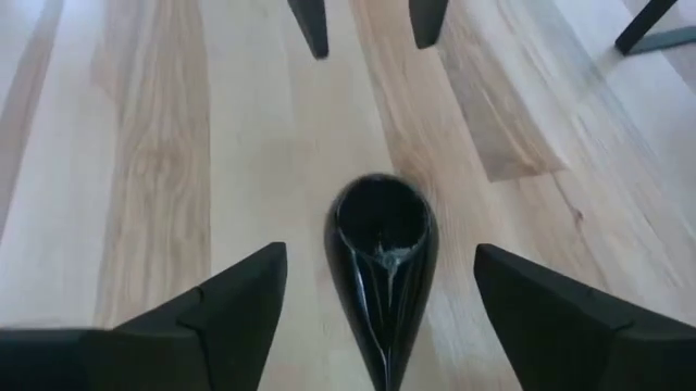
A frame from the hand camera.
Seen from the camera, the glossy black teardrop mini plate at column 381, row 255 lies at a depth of 133 mm.
